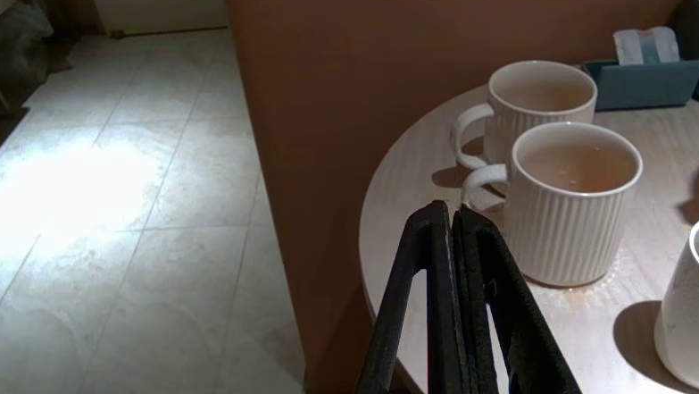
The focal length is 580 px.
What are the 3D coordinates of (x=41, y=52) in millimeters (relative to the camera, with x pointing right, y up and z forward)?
(-1188, 555, 2401)

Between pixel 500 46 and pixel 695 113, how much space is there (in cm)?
24.3

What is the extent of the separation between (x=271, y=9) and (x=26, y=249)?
4.209 feet

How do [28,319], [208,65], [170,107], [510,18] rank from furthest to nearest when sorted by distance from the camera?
[208,65] → [170,107] → [28,319] → [510,18]

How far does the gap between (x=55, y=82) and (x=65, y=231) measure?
3.122ft

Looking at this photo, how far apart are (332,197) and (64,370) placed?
2.787 ft

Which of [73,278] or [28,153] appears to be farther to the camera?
[28,153]

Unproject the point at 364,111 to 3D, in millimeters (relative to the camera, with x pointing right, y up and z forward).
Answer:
(23, 114, 790)

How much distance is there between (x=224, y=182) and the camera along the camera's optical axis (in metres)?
1.82

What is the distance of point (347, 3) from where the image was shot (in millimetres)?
701

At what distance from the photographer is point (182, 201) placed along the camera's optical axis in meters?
1.77

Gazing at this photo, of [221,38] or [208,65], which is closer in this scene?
[208,65]

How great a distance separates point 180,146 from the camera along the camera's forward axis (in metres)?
2.00

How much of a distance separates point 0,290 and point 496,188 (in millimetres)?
1490

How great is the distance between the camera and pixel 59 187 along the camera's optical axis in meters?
1.86

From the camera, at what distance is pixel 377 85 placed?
0.77 metres

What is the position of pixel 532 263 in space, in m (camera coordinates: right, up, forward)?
(0.142, -0.051, 0.435)

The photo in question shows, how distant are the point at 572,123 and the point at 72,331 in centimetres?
132.1

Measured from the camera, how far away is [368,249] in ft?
1.60

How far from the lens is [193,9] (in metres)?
2.70

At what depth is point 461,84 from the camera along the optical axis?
0.76 meters

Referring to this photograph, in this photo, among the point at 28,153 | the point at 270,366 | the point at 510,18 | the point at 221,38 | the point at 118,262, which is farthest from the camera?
the point at 221,38

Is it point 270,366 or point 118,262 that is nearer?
point 270,366
